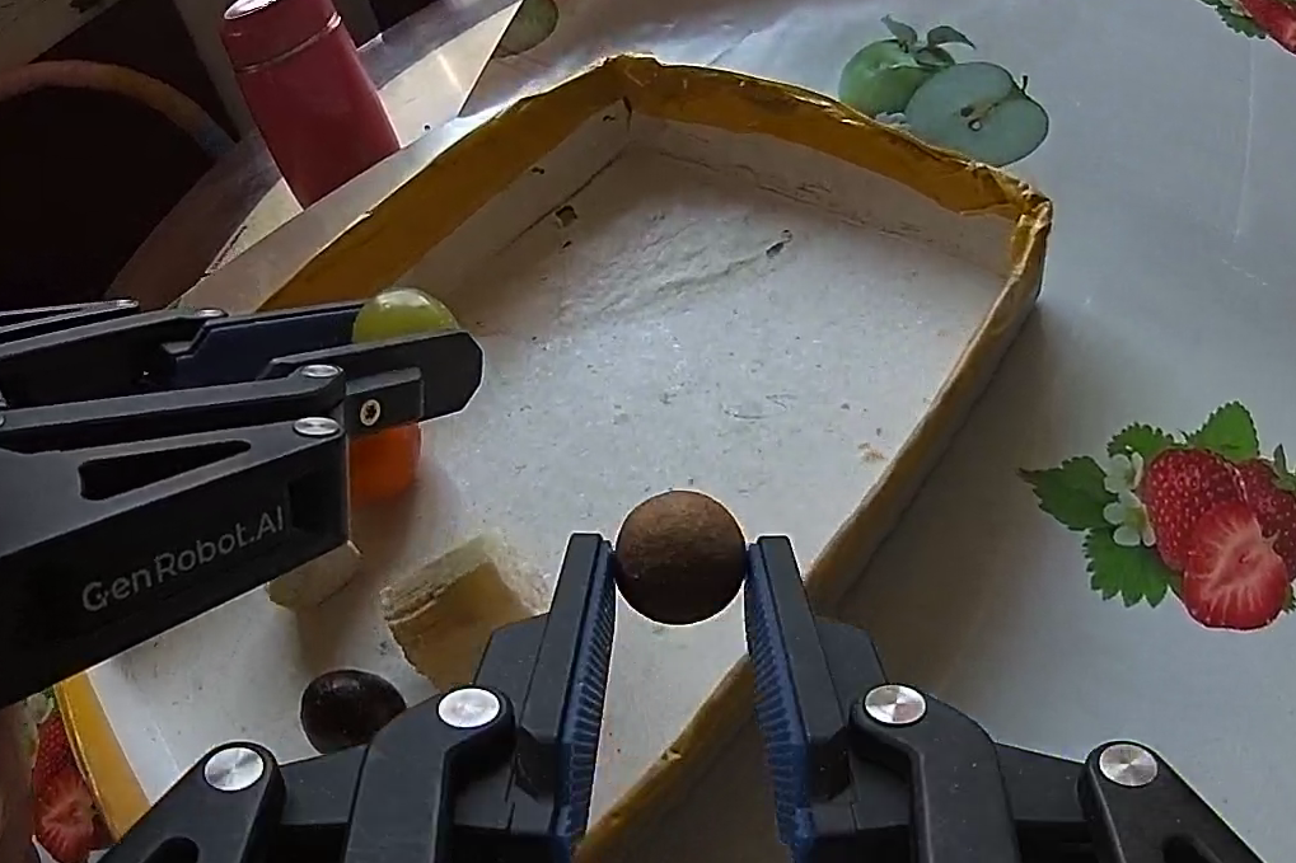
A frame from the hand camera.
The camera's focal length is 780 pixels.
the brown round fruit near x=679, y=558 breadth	2.1 cm
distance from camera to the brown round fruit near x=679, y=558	11.4 cm
